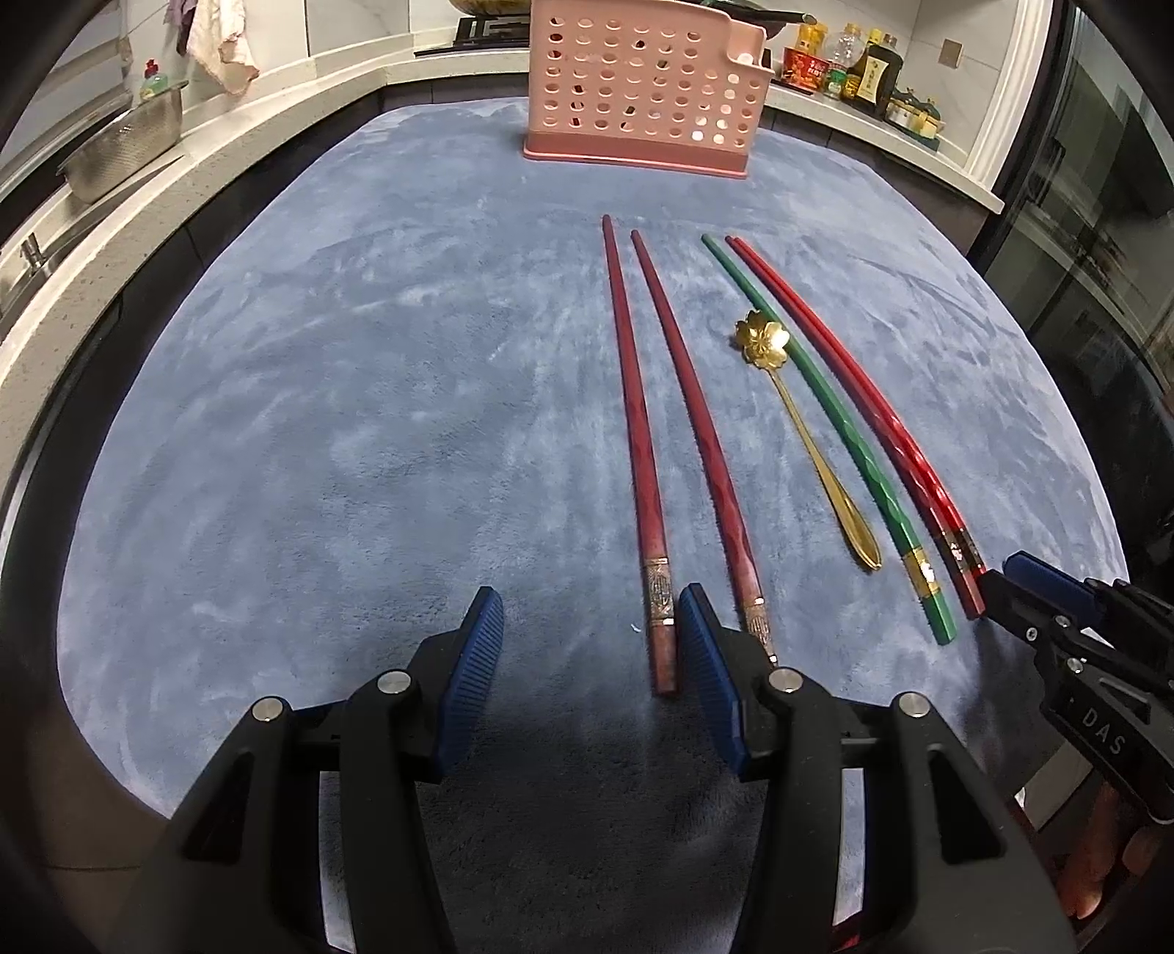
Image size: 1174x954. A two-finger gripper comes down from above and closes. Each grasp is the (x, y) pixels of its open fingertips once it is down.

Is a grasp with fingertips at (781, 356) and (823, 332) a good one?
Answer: No

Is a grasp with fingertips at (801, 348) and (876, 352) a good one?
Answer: No

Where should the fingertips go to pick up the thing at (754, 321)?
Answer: [[711, 364], [798, 331]]

